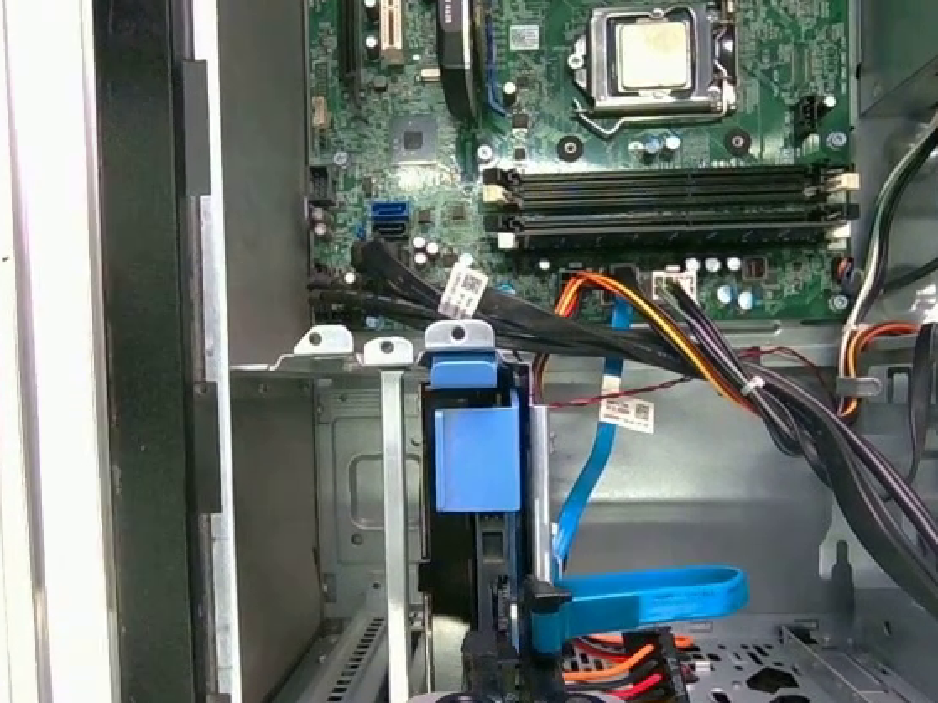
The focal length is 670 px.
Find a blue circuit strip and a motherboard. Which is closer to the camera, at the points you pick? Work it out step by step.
Blue circuit strip: at (589, 477), depth ≈ 26.1 cm
Motherboard: at (526, 138), depth ≈ 30.3 cm
Comparison: 26.1 < 30.3
Answer: blue circuit strip
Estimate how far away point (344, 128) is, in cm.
30.7
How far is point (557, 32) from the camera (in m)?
0.302
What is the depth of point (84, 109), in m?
0.335
